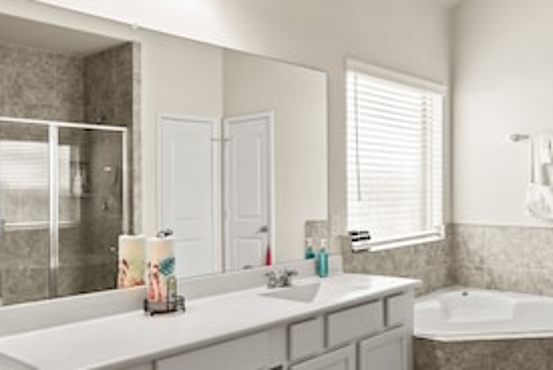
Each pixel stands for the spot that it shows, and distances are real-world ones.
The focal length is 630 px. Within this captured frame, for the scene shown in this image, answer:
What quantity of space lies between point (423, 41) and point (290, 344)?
2.55 metres

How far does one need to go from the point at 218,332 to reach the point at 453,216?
9.14ft

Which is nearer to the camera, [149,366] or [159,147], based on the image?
[149,366]

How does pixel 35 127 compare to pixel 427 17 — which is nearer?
pixel 35 127

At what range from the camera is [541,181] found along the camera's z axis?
3880 mm

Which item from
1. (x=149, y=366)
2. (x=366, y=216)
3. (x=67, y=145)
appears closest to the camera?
(x=149, y=366)

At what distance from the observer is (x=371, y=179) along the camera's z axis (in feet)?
12.3

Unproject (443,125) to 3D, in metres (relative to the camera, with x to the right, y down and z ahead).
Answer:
(1.20, -0.42, 4.37)

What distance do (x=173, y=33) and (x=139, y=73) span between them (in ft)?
0.79

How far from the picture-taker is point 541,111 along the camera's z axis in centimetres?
398

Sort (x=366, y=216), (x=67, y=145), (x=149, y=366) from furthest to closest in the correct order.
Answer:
(x=366, y=216)
(x=67, y=145)
(x=149, y=366)

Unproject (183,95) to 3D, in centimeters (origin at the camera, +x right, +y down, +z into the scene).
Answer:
(-37, -37, 265)

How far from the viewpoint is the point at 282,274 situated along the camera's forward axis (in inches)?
120

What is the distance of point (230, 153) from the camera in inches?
110

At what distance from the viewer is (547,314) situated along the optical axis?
12.4 feet

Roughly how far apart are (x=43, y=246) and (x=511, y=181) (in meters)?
3.05

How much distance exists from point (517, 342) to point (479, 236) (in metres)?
1.35

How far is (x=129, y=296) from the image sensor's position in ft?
8.07

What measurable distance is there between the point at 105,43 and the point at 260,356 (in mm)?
1278

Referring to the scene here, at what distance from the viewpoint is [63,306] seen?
89.6 inches

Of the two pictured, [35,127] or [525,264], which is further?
[525,264]

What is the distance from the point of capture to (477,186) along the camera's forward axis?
4.30m

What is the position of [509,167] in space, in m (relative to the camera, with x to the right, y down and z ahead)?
(1.60, -0.12, 4.13)
